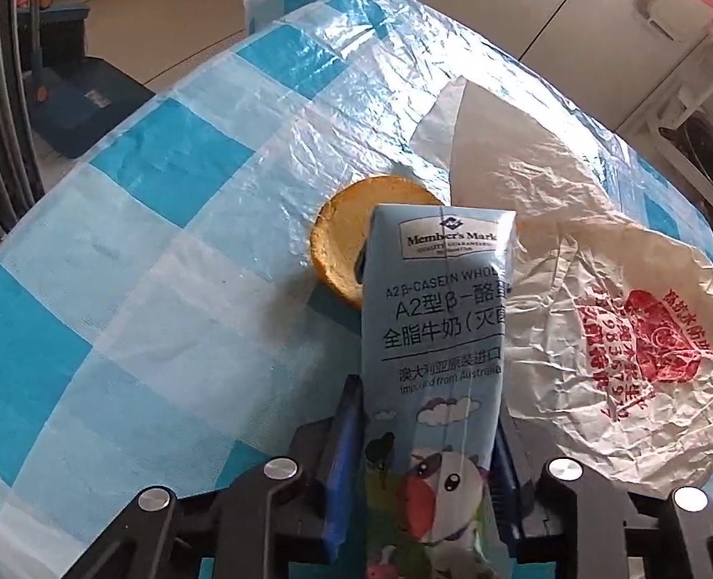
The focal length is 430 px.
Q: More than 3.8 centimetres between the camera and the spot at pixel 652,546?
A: yes
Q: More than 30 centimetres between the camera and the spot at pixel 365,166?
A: no
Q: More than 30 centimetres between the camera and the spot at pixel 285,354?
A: no
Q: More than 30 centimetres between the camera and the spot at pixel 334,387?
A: no
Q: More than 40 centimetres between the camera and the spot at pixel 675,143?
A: yes
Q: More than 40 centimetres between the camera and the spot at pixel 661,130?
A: yes
